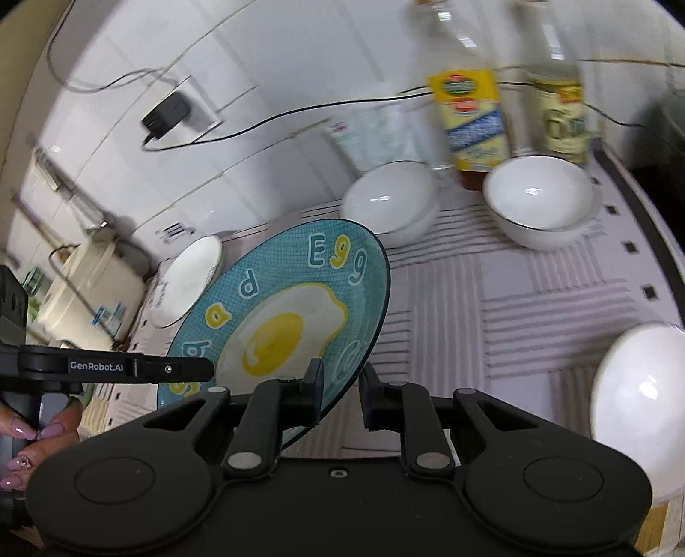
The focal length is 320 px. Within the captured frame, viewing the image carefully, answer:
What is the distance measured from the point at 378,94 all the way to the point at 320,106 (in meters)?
0.085

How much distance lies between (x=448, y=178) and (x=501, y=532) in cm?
43.6

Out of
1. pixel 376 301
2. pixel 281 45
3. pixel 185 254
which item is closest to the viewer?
pixel 376 301

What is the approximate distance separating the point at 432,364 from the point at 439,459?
9.05 inches

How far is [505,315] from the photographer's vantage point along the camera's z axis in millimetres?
264

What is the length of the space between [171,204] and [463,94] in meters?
0.550

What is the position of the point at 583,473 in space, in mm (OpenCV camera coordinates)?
(50, 36, 42)

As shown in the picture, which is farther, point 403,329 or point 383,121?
point 383,121

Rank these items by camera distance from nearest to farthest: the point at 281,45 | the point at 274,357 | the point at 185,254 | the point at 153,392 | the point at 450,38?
the point at 274,357, the point at 450,38, the point at 281,45, the point at 153,392, the point at 185,254

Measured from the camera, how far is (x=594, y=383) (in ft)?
0.495

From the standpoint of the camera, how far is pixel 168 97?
13.08 inches

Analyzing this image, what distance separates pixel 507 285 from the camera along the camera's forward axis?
0.917 ft

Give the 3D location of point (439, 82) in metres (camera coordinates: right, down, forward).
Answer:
(0.104, -0.222, 0.262)

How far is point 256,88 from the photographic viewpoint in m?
0.355

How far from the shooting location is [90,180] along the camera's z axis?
0.500m

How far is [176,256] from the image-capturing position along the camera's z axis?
27.20 inches

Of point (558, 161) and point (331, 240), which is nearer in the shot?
point (331, 240)

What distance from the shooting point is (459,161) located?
343mm

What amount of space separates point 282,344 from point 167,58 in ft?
1.413

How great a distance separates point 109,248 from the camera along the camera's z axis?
58.6 cm

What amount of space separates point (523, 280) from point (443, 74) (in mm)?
223

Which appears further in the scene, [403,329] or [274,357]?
[403,329]

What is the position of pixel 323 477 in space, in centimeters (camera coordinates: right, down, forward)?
(-0.3, 3.4, 5.4)
